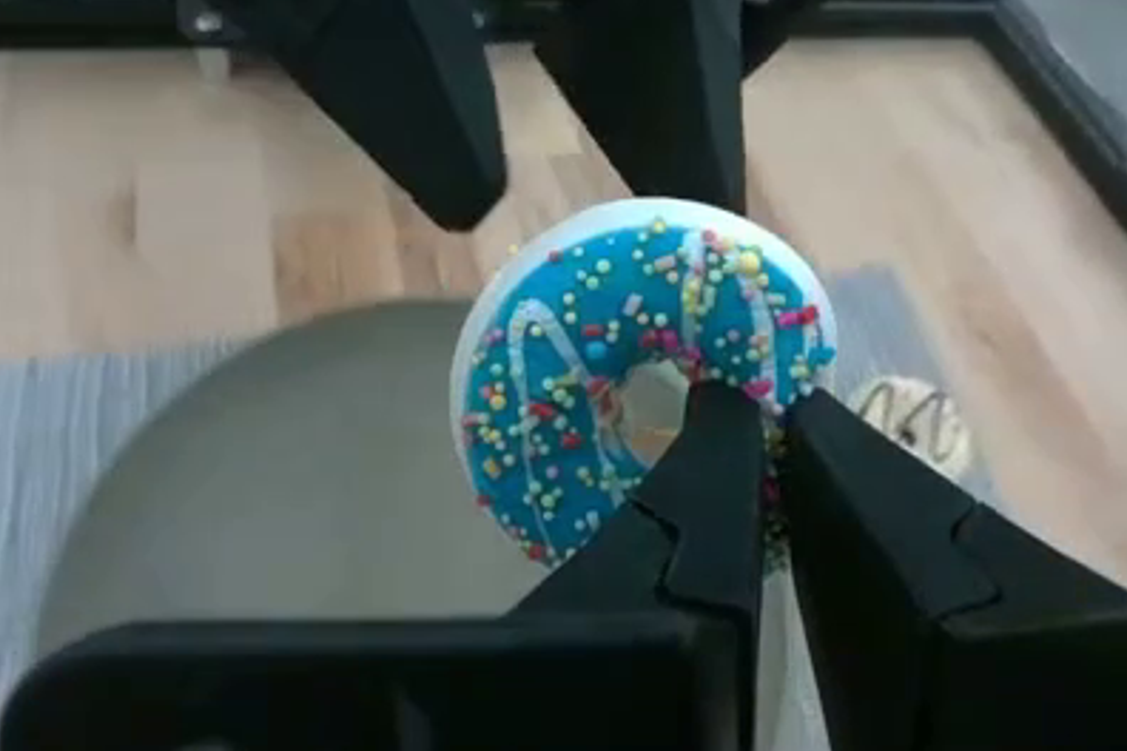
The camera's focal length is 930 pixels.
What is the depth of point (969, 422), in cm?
36.7
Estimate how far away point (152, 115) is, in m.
0.357
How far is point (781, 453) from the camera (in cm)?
9.5
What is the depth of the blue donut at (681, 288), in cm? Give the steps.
Real size ≈ 4.3 cm
Opposite edges: (465, 457), (783, 241)
Size in pixels = sqrt((783 - 465)^2 + (457 - 241)^2) = 384 px
Distance = focal length * real size / size in pixels = 930 * 4.3 / 384 = 10.4 cm
